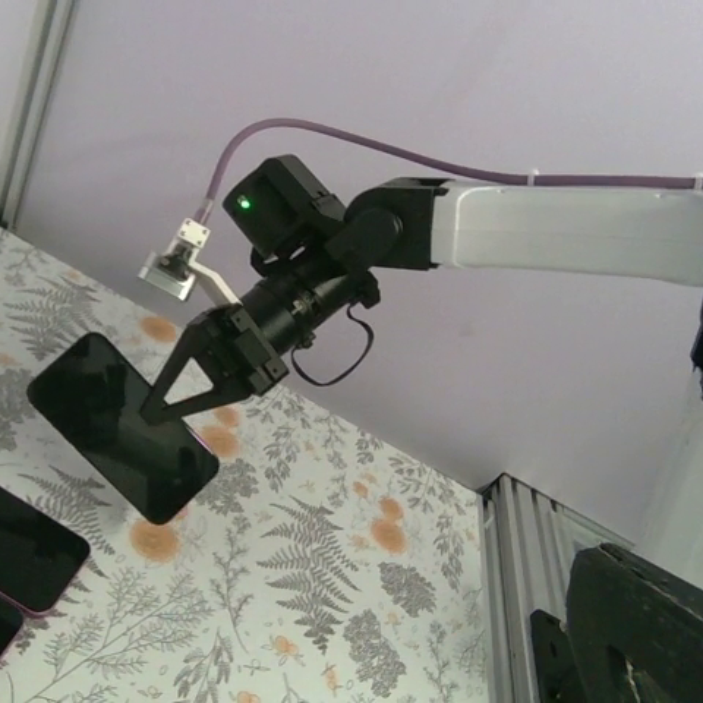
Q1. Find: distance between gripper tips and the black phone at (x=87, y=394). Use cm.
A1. About 40.6 centimeters.

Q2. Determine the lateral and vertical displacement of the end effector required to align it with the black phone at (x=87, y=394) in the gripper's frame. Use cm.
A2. 13.7 centimeters left, 16.1 centimeters down.

